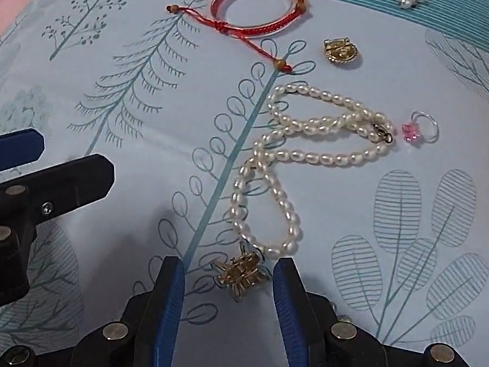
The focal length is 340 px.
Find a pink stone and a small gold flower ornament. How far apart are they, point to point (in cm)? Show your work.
Pink stone: at (411, 131), depth ≈ 14.3 cm
Small gold flower ornament: at (242, 271), depth ≈ 13.7 cm
Gap across the image ≈ 10.4 cm
Depth gap = 14.3 − 13.7 = 0.6 cm
Straight-line distance = √(gap across the image² + depth gap²) = √(10.4² + 0.6²) = 10.4 cm
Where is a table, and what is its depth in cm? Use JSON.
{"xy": [114, 41], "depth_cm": 22.1}
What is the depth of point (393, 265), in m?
0.129
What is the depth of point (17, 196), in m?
0.092
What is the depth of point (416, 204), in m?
0.136
